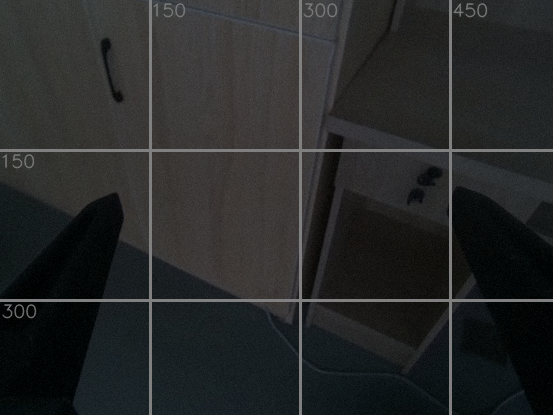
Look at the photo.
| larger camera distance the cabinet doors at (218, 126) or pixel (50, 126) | pixel (50, 126) |
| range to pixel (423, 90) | 67.3 centimeters |
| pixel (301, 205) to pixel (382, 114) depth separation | 12.7 centimeters |
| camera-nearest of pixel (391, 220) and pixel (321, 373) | pixel (321, 373) |
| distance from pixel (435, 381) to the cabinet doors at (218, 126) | 77.9 centimeters |
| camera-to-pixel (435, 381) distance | 100.2 centimeters |
